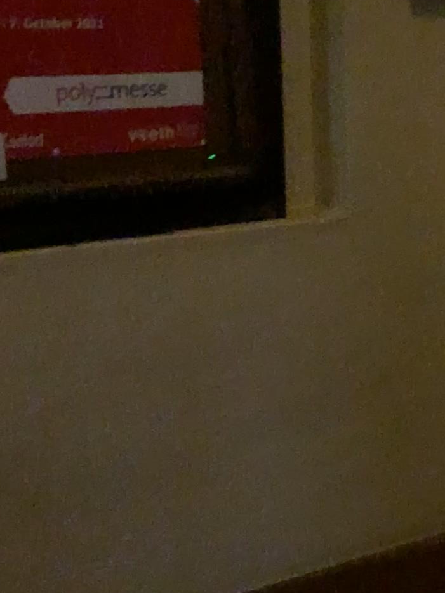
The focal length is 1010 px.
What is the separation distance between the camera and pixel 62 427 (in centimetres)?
184

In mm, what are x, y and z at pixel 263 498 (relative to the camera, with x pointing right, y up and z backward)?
(82, -408, -2043)

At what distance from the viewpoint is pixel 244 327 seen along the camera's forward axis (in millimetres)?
1938

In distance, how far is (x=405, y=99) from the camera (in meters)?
1.97

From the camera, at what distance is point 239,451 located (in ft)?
6.55

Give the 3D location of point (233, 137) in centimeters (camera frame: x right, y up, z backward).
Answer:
(2, 29, -186)

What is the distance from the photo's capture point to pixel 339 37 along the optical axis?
1.96 meters

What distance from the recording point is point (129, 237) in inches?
72.0

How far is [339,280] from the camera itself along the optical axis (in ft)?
6.57

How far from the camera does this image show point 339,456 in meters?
2.10

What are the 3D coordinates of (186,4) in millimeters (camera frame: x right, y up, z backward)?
(-67, 548, -1884)

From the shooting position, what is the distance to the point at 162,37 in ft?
6.17
